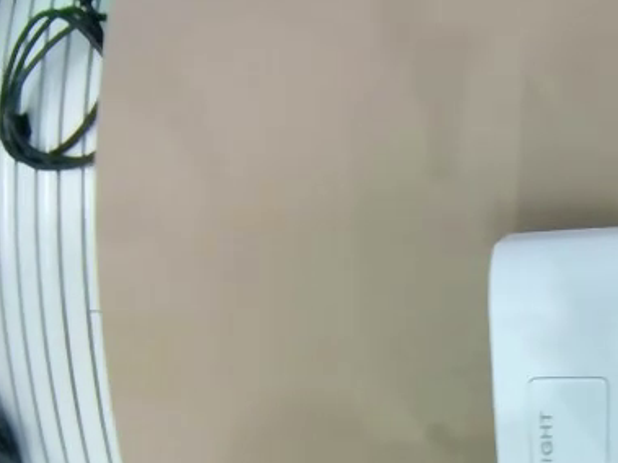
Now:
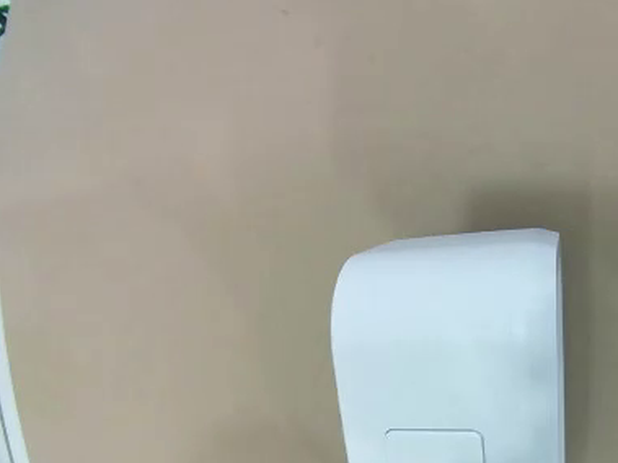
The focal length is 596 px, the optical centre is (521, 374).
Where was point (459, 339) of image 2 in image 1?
[593, 307]
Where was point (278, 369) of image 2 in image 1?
[390, 344]
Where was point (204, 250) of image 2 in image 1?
[324, 239]
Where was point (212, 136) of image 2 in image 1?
[334, 139]
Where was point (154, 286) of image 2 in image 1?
[271, 270]
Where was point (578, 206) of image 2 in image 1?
out of view
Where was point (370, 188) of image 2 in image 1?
[481, 190]
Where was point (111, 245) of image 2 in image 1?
[228, 232]
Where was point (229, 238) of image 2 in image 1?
[349, 229]
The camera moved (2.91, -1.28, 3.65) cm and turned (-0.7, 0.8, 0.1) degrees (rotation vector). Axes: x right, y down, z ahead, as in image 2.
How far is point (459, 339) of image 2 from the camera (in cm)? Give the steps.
Same point in image 1: (593, 307)
Lens distortion: small
Without the rotation = (593, 307) rotated by (0.7, -0.8, -0.1) degrees = (585, 300)
Shift in x = 585 − 459 = 126 px
Pixels from centre = 585 − 521 = 64 px
Depth = (focal length × move right − pixels from centre × move ahead) / shift = (596 × 2.91 − 64 × 3.65) / 126 = (1734.36 − 233.6) / 126 = 1500.76 / 126 = 11.9 cm
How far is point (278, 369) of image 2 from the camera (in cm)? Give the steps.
Same point in image 1: (390, 344)
Lens distortion: too large to triangulate
Depth by eye ≈ 19.5 cm
